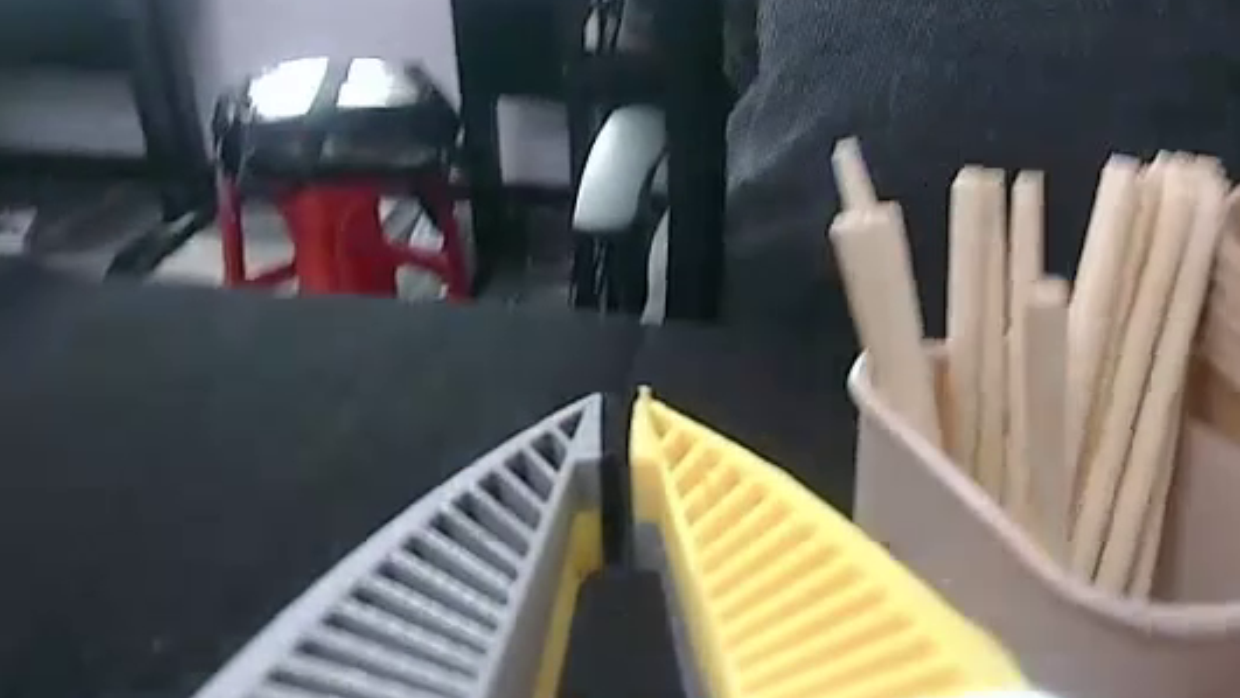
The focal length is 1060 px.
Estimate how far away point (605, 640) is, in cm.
35.9
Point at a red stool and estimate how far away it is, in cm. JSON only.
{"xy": [321, 136], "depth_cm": 146.7}
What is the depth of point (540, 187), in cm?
220.5
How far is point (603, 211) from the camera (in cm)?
84.5
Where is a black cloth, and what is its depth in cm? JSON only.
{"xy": [176, 454], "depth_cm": 45.3}
